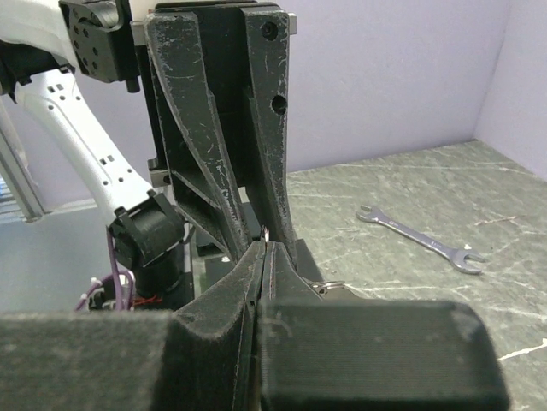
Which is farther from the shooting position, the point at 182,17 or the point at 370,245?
the point at 370,245

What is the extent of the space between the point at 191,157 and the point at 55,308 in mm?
470

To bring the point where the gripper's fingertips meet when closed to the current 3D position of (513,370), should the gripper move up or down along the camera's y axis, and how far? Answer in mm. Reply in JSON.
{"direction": "down", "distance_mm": 170}

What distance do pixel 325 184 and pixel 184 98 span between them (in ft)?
2.045

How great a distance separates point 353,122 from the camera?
0.810 m

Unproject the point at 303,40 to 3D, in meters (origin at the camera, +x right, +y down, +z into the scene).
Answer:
(0.057, -0.308, 0.689)

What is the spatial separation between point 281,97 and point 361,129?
692 millimetres

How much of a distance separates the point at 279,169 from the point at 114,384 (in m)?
0.145

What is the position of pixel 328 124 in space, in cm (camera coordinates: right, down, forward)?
(12.0, -17.5, 79.9)

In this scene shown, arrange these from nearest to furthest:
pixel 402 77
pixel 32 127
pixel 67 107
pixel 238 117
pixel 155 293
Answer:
1. pixel 238 117
2. pixel 67 107
3. pixel 155 293
4. pixel 32 127
5. pixel 402 77

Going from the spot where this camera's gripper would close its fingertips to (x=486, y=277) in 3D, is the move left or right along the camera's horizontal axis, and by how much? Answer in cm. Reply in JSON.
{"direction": "right", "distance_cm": 31.3}

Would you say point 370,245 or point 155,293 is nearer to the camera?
point 155,293

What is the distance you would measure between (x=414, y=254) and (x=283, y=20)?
493mm

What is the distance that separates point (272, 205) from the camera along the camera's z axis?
0.169m

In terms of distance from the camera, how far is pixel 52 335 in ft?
0.109

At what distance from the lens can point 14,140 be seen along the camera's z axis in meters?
0.674

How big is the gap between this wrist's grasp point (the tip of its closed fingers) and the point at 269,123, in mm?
60

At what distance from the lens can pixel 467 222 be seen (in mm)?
635

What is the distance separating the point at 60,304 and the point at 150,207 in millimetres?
221

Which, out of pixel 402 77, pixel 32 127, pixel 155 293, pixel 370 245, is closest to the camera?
pixel 155 293

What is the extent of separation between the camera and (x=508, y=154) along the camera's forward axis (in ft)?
2.665

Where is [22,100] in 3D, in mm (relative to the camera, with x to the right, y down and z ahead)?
(-297, -124, 443)

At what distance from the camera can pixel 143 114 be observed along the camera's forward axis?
0.709m

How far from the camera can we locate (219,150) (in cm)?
16.5

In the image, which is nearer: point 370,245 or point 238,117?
point 238,117

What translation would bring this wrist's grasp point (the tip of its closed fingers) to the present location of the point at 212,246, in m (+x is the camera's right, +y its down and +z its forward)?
(-0.097, 0.048, 0.456)

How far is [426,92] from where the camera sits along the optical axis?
0.815m
